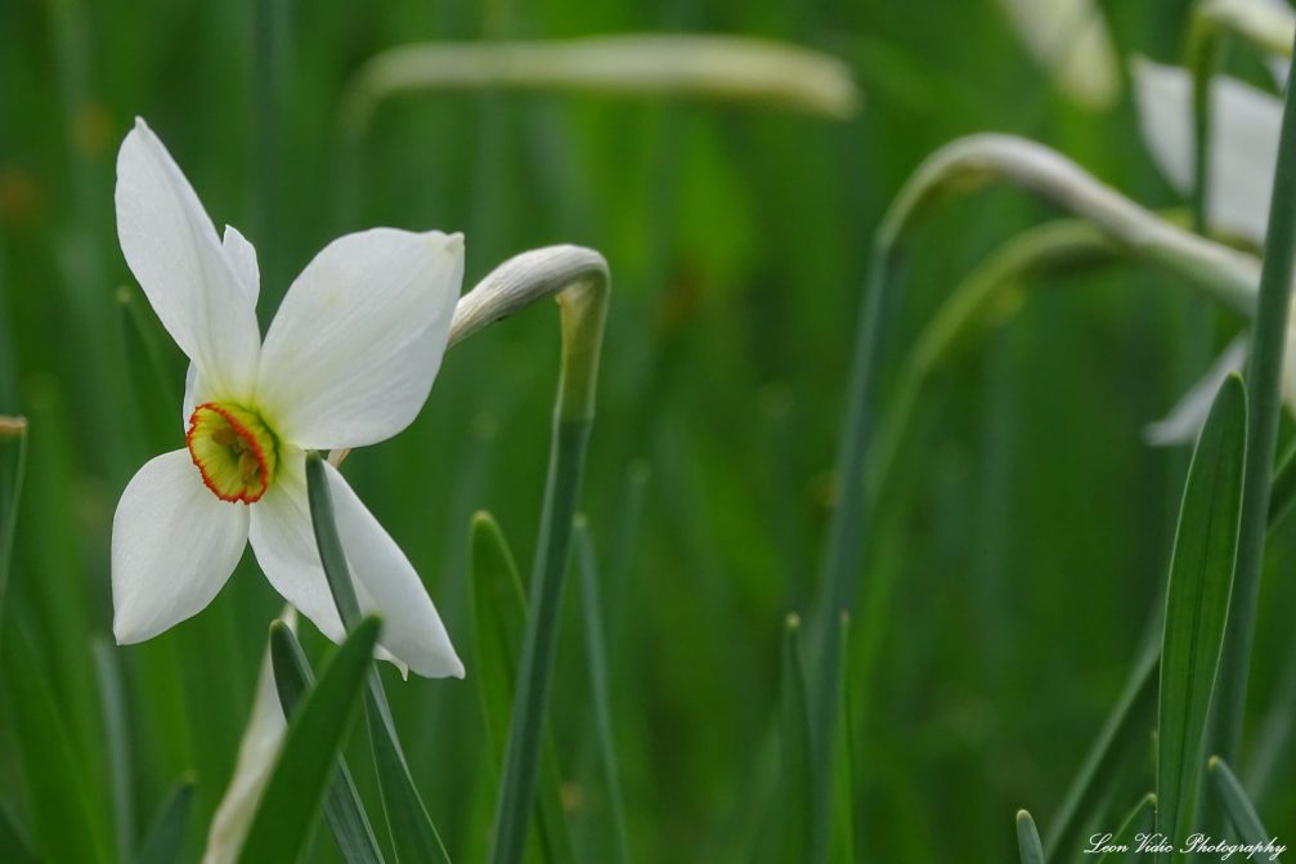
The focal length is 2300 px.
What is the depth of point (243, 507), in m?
0.254
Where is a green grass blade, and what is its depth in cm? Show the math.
Position in the image: (1198, 609)
Edge pixels: (1164, 858), (1234, 375)
Size in the image = √((1234 - 1164)² + (858 - 375)²) = 488 px
True size ≈ 5.5 cm
Depth = focal length · true size / size in the image = 2300 · 5.5 / 488 = 25.9 cm
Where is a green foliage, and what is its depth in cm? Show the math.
Position in the image: (310, 752)
Edge pixels: (263, 859), (370, 618)
Size in the image = √((370 - 263)² + (859 - 618)²) = 264 px
True size ≈ 2.6 cm
Depth = focal length · true size / size in the image = 2300 · 2.6 / 264 = 22.7 cm
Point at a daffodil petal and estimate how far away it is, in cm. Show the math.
Position in the image: (183, 265)
Edge pixels: (126, 138), (242, 392)
Size in the image = √((242 - 126)² + (392 - 138)²) = 279 px
True size ≈ 2.9 cm
Depth = focal length · true size / size in the image = 2300 · 2.9 / 279 = 23.9 cm
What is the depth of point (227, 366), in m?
0.247
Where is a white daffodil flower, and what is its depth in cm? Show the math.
Position in the image: (274, 412)
Edge pixels: (143, 121), (326, 635)
Size in the image = √((326 - 143)² + (635 - 121)²) = 546 px
True size ≈ 5.7 cm
Depth = focal length · true size / size in the image = 2300 · 5.7 / 546 = 24.0 cm
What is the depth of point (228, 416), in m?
0.250
